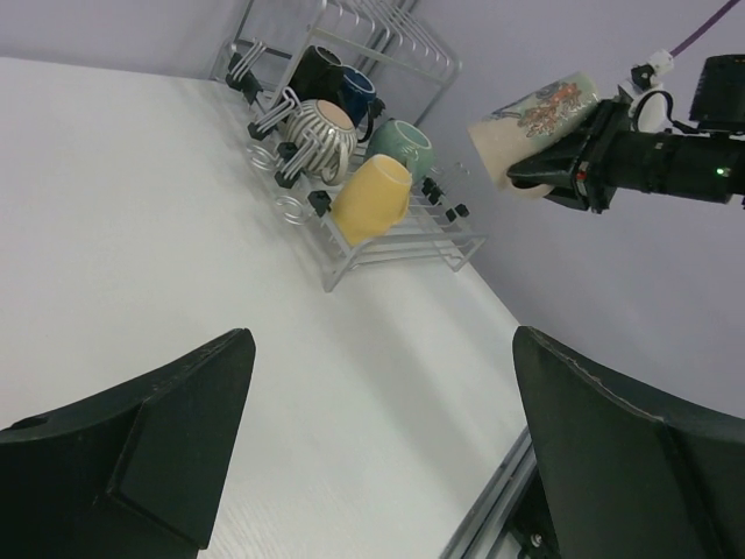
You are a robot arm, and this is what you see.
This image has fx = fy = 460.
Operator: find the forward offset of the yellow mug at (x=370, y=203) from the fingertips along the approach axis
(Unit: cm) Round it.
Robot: 34 centimeters
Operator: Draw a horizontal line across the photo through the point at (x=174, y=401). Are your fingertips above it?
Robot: yes
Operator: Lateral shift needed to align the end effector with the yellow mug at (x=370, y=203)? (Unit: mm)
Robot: 14 millimeters to the left
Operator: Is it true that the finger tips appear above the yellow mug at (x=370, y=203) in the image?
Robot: no
